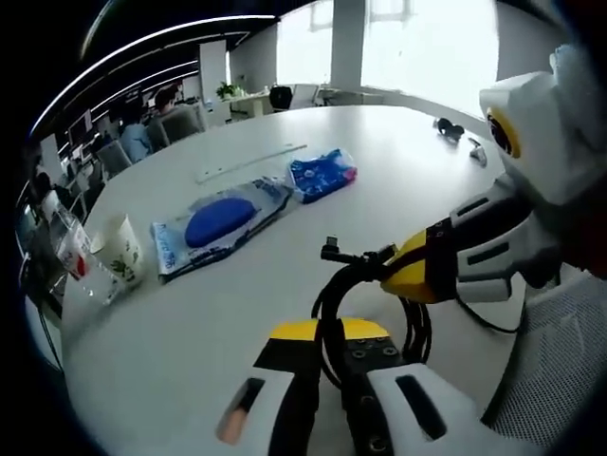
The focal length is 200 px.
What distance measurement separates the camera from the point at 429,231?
138mm

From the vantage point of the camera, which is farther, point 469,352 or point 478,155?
point 478,155

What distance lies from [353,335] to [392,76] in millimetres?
2853

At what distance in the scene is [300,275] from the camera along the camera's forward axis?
0.694 feet

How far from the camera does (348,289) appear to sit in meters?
0.150

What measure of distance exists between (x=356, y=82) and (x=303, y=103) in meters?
0.912

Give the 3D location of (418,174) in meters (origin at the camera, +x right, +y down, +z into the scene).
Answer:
(0.218, -0.135, 0.403)

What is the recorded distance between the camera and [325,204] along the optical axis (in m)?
0.304

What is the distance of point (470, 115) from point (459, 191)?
78.58 inches

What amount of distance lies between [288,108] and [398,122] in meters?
1.695

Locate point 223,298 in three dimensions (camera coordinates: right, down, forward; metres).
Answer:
(-0.103, 0.068, 0.184)

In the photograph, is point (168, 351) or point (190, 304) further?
point (190, 304)

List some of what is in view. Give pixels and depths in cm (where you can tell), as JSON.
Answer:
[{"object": "coiled black cable", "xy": [379, 313]}, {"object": "white table", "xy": [180, 332], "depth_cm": 14.9}, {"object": "thin strip", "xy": [251, 161], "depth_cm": 42.8}, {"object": "blue pack", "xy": [323, 173], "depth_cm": 34.3}, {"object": "paper cup", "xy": [119, 252]}, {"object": "mesh chair", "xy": [560, 380]}]

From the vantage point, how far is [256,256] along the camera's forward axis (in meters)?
0.228

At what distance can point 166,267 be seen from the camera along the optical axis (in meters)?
0.192

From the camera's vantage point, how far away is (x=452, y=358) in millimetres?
136

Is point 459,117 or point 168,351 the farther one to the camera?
point 459,117

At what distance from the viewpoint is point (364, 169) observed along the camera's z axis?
40.0 cm
